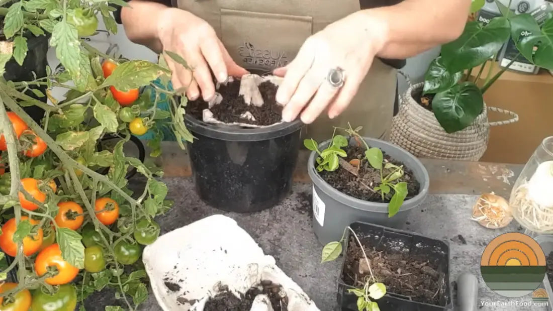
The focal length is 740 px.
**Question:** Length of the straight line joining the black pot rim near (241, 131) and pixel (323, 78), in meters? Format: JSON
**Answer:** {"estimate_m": 0.155}

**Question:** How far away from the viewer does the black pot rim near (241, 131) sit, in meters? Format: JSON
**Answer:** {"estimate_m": 1.107}

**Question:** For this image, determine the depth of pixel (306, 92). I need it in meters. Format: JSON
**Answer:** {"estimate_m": 1.132}

